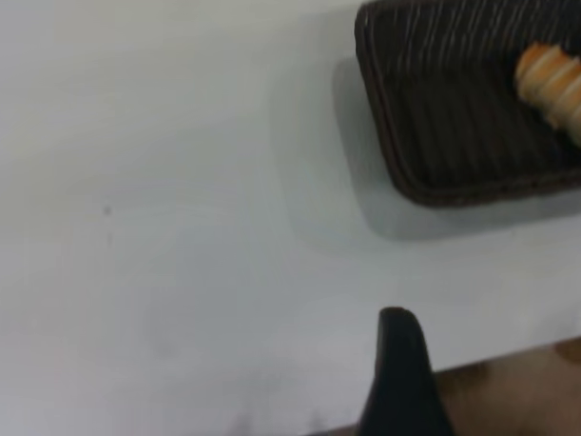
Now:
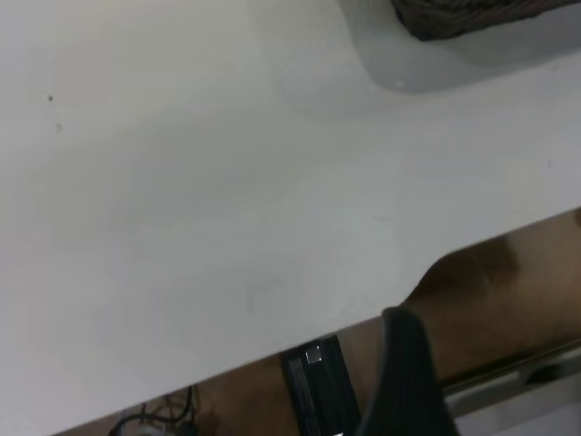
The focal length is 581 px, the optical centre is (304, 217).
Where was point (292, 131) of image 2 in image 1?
[299, 263]
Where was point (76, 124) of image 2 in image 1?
[123, 239]
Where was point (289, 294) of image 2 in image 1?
[284, 403]
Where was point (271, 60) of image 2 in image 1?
[288, 202]
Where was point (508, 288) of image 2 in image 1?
[477, 392]
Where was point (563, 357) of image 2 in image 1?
out of view
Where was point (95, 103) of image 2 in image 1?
[141, 223]
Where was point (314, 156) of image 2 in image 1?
[315, 286]
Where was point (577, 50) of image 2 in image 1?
[535, 221]
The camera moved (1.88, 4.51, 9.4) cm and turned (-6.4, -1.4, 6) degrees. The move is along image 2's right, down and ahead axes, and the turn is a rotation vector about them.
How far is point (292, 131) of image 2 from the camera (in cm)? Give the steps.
Match in image 1: (299, 263)
Lens distortion: small
Without the rotation = (299, 263) rotated by (6.4, 1.4, -6) degrees = (315, 198)
Disparity in y = 198 - 131 = 67 px
Pixels from centre = 198 - 217 = -19 px
Depth = (focal length * move down - pixels from centre * move ahead) / disparity = (581 * 4.51 - (-19) * 9.4) / 67 = (2620.31 - (-178.6)) / 67 = 2798.91 / 67 = 41.8 cm
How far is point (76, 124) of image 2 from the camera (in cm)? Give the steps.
Match in image 1: (123, 239)
Lens distortion: small
Without the rotation = (123, 239) rotated by (6.4, 1.4, -6) degrees = (138, 192)
Disparity in y = 192 - 124 = 68 px
Pixels from centre = 192 - 217 = -25 px
Depth = (focal length * move down - pixels from centre * move ahead) / disparity = (581 * 4.51 - (-25) * 9.4) / 68 = (2620.31 - (-235)) / 68 = 2855.31 / 68 = 42.0 cm
